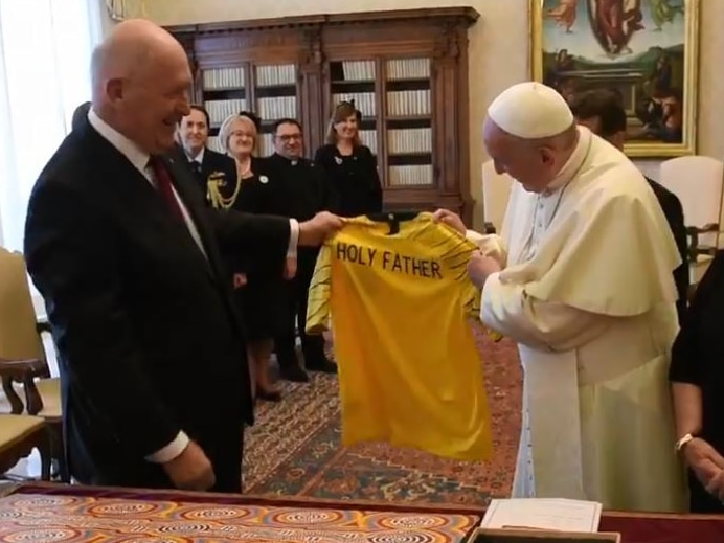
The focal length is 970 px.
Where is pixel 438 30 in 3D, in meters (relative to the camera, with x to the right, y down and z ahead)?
(0.64, -2.01, 8.10)

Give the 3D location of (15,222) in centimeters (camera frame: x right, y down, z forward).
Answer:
(-239, -34, 670)

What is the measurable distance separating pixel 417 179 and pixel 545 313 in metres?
6.07

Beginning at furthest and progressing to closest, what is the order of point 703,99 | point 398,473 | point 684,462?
point 703,99, point 398,473, point 684,462

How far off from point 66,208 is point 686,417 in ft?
4.80

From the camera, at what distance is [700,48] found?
7.86 meters

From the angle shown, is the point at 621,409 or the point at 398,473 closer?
the point at 621,409

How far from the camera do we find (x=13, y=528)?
1.64 m

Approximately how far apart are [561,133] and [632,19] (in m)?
6.01

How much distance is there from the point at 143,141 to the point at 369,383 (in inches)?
52.2

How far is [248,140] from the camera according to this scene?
5490mm

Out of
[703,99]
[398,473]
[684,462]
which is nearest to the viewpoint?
[684,462]

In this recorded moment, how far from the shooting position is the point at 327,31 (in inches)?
327

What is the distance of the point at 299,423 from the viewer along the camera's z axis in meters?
5.13

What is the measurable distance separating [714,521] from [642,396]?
836mm

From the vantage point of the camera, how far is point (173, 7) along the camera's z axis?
9066mm

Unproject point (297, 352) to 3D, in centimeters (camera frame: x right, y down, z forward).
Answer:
(-44, 55, 665)

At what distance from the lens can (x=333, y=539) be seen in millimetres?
1525

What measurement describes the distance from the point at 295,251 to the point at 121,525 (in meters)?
1.42

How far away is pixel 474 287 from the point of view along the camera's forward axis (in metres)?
2.99

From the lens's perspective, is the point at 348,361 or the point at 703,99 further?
the point at 703,99

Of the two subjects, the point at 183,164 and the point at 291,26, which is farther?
the point at 291,26

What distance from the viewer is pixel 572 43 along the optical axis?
8.11m
